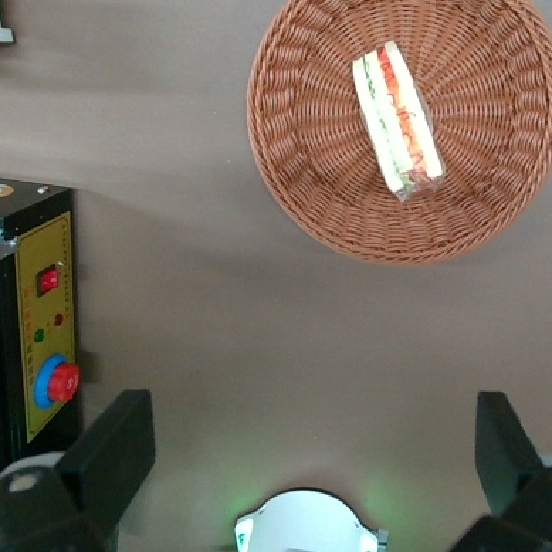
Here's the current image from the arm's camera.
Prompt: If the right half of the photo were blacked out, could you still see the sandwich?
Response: no

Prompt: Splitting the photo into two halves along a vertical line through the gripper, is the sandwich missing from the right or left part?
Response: left

